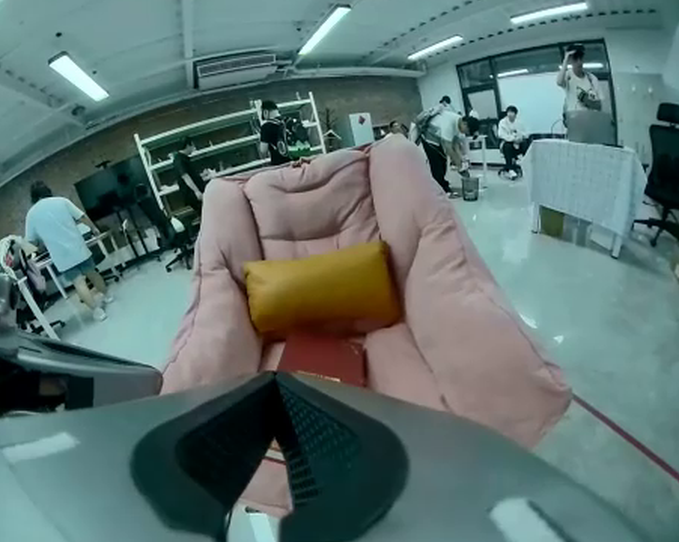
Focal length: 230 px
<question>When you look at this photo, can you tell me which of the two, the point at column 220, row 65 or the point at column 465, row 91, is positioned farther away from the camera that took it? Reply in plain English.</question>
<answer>Of the point at column 220, row 65 and the point at column 465, row 91, the one with the larger depth is the point at column 465, row 91.</answer>
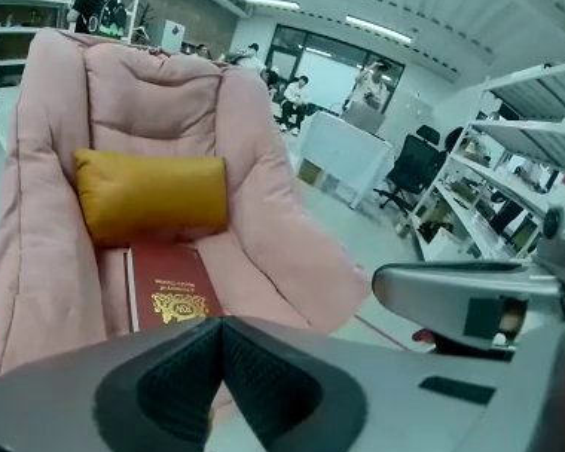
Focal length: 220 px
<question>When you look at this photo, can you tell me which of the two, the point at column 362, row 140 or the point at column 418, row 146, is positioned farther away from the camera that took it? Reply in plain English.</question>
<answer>Of the point at column 362, row 140 and the point at column 418, row 146, the one with the larger depth is the point at column 418, row 146.</answer>
